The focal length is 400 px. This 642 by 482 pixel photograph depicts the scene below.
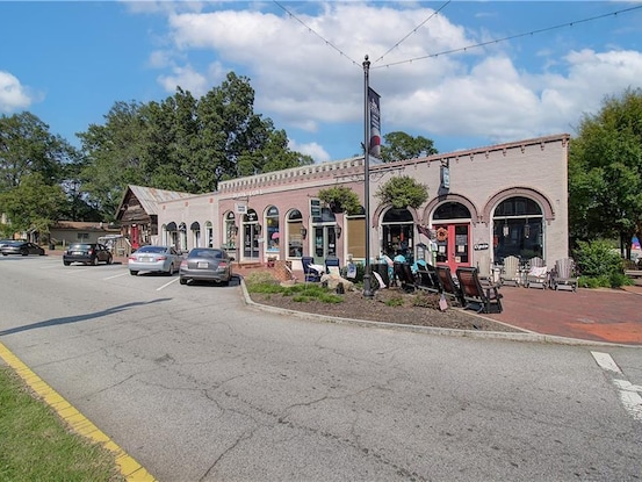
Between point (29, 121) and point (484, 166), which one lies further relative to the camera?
point (29, 121)

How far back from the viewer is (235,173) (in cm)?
4828

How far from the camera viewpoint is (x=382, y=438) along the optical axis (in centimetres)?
355

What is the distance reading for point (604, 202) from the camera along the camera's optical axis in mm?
16206

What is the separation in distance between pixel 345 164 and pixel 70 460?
18782 millimetres

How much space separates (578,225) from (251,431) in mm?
20757

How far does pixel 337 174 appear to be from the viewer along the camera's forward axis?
20.9 metres

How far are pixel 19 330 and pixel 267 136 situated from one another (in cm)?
4599

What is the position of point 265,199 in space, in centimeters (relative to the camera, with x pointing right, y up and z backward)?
(-349, 261, -2460)

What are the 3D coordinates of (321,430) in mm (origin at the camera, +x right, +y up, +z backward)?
(-3, -1757, -3686)

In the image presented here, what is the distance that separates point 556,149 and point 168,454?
1540 centimetres

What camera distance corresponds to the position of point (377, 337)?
7323 millimetres

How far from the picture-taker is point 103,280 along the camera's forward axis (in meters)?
16.4

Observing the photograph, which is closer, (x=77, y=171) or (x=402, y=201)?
(x=402, y=201)

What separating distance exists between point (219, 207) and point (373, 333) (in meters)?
22.6

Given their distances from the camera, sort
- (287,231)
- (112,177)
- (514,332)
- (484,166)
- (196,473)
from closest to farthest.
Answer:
1. (196,473)
2. (514,332)
3. (484,166)
4. (287,231)
5. (112,177)

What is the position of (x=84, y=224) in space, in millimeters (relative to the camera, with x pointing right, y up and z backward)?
(-38577, 2668, -63417)

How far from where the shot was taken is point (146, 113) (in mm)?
59568

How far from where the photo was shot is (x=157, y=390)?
15.1ft

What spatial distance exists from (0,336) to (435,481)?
26.0ft

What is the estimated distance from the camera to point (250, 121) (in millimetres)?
49913

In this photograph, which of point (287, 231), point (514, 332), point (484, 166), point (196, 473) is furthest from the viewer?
point (287, 231)

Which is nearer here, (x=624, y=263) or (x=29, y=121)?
(x=624, y=263)
